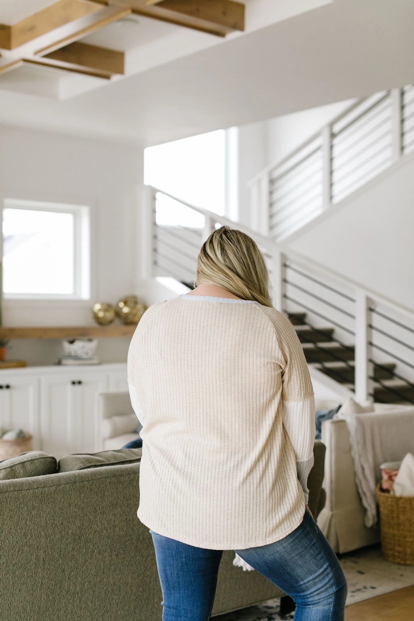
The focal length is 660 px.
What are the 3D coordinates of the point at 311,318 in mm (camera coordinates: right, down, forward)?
(1101, 84, 6918)

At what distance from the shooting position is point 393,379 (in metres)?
5.98

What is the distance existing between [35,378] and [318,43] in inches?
129

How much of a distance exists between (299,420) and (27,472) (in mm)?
1003

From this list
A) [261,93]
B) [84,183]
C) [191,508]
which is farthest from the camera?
[84,183]

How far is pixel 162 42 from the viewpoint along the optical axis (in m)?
4.09

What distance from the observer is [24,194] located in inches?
224

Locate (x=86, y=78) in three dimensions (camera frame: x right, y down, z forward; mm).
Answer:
(-853, -1646, 4656)

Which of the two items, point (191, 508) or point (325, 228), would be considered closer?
point (191, 508)

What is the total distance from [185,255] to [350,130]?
8.89ft

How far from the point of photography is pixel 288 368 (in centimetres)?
142

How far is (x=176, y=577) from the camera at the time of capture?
145cm

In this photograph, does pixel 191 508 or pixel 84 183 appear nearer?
pixel 191 508

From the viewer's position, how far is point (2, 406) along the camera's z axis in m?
5.13

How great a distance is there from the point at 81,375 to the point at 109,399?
0.95 m

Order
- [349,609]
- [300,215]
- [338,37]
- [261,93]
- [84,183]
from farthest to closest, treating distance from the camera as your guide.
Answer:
[300,215], [84,183], [261,93], [338,37], [349,609]

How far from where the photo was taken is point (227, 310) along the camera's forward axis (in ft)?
4.65

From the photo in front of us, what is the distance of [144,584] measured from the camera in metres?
2.19

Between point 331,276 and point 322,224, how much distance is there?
76.0 inches

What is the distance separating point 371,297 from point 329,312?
2.04 metres

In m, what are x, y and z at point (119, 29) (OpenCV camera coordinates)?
(-0.54, -1.73, 4.04)

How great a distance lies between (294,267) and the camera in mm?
7062

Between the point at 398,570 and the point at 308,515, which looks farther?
the point at 398,570
